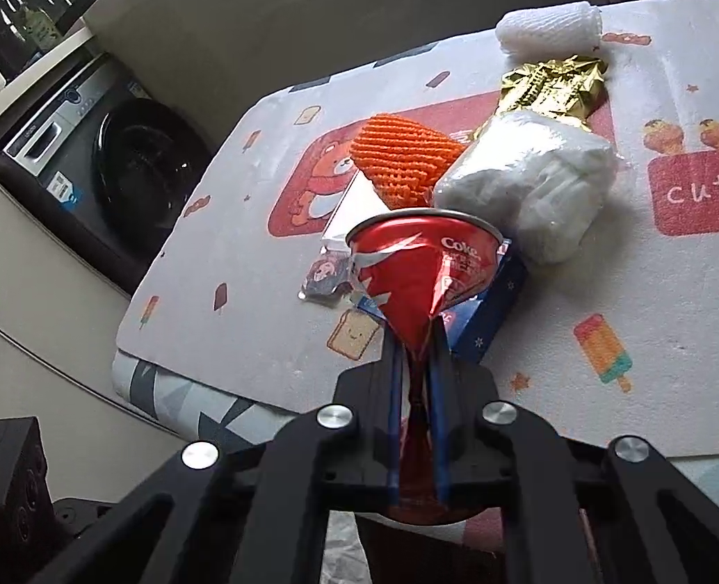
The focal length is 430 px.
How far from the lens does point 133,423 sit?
31.32 inches

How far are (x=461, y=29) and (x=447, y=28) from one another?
0.145 ft

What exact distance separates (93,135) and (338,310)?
91.1 cm

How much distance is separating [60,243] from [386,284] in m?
0.950

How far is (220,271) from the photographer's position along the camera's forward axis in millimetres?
497

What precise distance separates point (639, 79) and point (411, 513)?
40.1 cm

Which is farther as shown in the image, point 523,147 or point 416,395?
point 523,147

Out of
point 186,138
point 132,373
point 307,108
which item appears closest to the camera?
point 132,373

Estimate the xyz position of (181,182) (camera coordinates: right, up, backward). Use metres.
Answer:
(-0.533, 0.304, -1.163)

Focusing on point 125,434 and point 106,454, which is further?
point 125,434

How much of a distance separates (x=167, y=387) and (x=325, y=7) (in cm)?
107.9

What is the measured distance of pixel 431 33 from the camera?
1.098 m

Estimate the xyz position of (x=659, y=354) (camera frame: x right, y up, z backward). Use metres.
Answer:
(0.165, -0.042, -0.197)

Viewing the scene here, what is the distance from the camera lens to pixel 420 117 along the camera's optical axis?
0.451 meters

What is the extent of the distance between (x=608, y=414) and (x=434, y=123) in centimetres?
34.5

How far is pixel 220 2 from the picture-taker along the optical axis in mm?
966

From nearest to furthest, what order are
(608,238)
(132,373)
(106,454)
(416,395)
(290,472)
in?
(290,472) < (416,395) < (608,238) < (132,373) < (106,454)

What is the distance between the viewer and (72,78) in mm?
842

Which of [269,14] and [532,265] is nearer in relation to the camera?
[532,265]

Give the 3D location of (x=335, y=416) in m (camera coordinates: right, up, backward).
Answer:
(-0.005, -0.025, -0.084)

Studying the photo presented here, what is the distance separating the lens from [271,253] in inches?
18.03

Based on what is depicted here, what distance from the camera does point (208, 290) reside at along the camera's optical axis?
0.488 m

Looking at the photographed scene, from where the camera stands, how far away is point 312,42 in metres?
1.100
